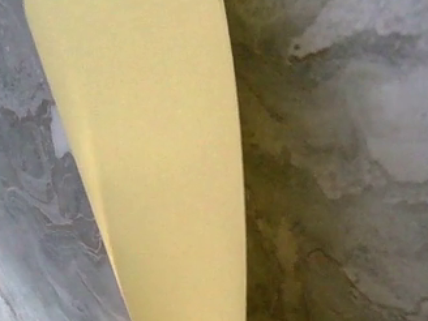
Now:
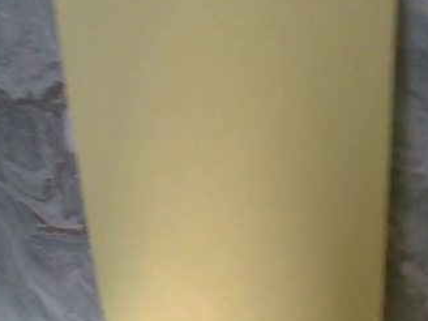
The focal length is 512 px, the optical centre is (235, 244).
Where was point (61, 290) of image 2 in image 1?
[67, 280]
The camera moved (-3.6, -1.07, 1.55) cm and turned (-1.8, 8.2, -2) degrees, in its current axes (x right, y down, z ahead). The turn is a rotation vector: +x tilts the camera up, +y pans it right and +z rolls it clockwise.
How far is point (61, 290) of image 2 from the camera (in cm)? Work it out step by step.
Same point in image 1: (67, 280)
Lens distortion: small
With the camera's turn undone = (67, 280) rotated by (1.8, -8.2, 2) degrees = (-19, 258)
Shift in x = -19 - 61 = -80 px
Pixels from centre = -19 - 235 = -254 px
Depth = (focal length * move right - pixels from centre * move ahead) / shift = (512 * (-3.6) - (-254) * 1.55) / (-80) = (-1843.2 - (-393.7)) / (-80) = -1449.5 / (-80) = 18.1 cm
